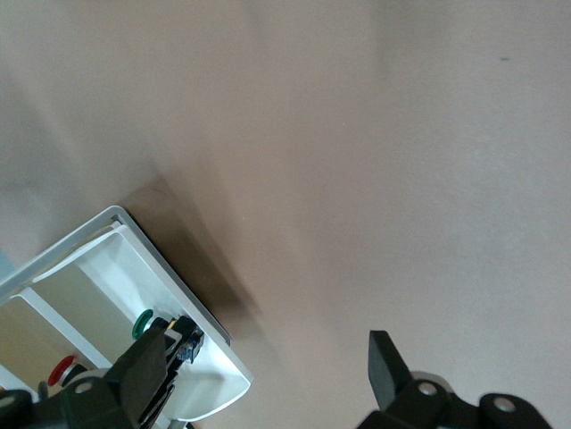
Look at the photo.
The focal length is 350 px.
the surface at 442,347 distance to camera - 39.4 centimetres
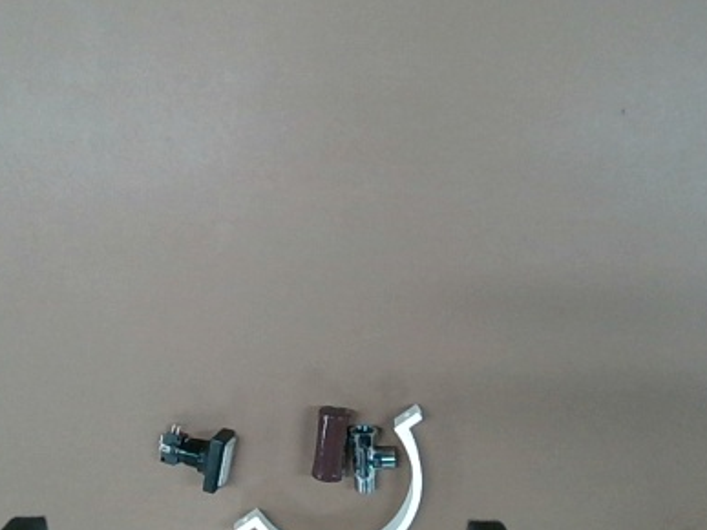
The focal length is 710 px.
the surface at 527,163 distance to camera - 61.3 centimetres
